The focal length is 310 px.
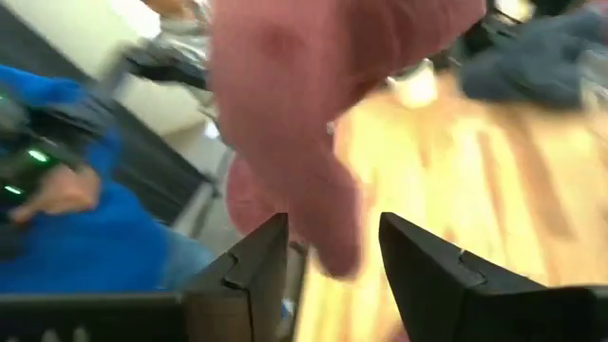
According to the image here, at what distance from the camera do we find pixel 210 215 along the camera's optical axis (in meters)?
2.470

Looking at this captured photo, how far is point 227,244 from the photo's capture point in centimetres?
214.1

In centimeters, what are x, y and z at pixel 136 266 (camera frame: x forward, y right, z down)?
(68.5, -38.9, 21.3)

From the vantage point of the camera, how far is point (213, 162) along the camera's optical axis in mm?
2998

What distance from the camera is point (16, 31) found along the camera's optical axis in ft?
5.924

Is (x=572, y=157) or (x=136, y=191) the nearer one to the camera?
(x=572, y=157)

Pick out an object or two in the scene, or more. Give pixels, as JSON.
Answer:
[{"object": "hat", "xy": [284, 133]}]

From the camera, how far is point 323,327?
0.499 m

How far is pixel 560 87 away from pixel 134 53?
767 mm

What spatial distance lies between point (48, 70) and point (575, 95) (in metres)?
2.571

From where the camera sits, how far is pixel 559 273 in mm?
392

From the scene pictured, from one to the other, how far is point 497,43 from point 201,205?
2.441 metres

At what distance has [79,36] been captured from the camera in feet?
7.166

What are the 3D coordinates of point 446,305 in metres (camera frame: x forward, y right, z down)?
(0.065, 0.030, 0.029)

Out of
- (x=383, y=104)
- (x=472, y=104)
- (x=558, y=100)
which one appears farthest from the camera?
(x=383, y=104)

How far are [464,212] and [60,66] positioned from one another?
8.255ft

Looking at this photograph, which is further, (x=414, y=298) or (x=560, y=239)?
(x=560, y=239)

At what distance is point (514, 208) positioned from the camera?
1.534 feet
